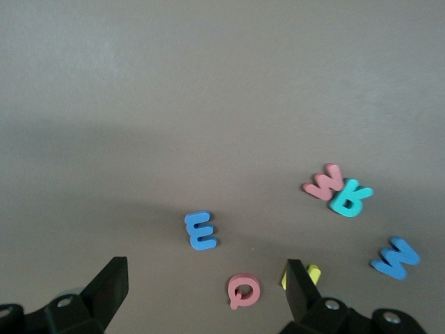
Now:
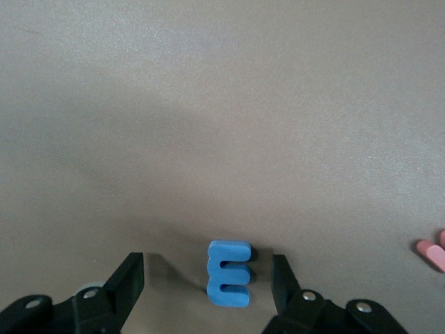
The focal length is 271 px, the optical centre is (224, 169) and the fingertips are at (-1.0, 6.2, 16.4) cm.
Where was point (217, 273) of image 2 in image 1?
[193, 231]
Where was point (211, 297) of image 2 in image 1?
[193, 246]
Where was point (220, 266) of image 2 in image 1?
[194, 227]
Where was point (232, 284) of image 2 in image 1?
[204, 235]
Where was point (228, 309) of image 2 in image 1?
[205, 251]
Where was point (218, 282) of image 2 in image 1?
[195, 236]
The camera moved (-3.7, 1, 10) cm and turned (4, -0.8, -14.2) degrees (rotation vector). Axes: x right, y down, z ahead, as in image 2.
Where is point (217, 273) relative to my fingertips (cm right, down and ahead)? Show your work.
In image 1: (193, 231)
Lens distortion: small
Corrected for the turn = (193, 231) rotated by (-4, 0.8, 14.2) degrees = (179, 242)
Disparity in x = 179 − 217 = -38 px
Pixels from centre = 179 − 224 = -45 px
Depth = (focal length × move right − pixels from centre × move ahead) / disparity = (271 × (-3.7) − (-45) × 10) / (-38) = (-1002.7 − (-450)) / (-38) = -552.7 / (-38) = 14.5 cm
Right of the camera = (x − centre x) × depth / focal length = (217 − 224) × 14.5 / 271 = -0.4 cm
Down from the camera = (y − centre y) × depth / focal length = (273 − 169) × 14.5 / 271 = 5.6 cm
From the fingertips = (right, down, depth) − fingertips = (-0.4, 5.6, 14.5) − (-1.0, 6.2, 16.4) = (0.6, -0.6, -1.9) cm
Would closing now pinch that exact spot? yes
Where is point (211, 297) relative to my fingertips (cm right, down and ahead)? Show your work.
In image 1: (193, 246)
Lens distortion: small
Corrected for the turn = (193, 246) rotated by (-4, 0.8, 14.2) degrees = (176, 257)
Disparity in y = 257 − 297 = -40 px
Pixels from centre = 257 − 169 = 88 px
Depth = (focal length × move down − pixels from centre × move ahead) / disparity = (271 × 1 − 88 × 10) / (-40) = (271 − 880) / (-40) = -609 / (-40) = 15.2 cm
Right of the camera = (x − centre x) × depth / focal length = (211 − 224) × 15.2 / 271 = -0.7 cm
Down from the camera = (y − centre y) × depth / focal length = (297 − 169) × 15.2 / 271 = 7.2 cm
From the fingertips = (right, down, depth) − fingertips = (-0.7, 7.2, 15.2) − (-1.0, 6.2, 16.4) = (0.3, 1.0, -1.2) cm
Would closing now pinch that exact spot? yes
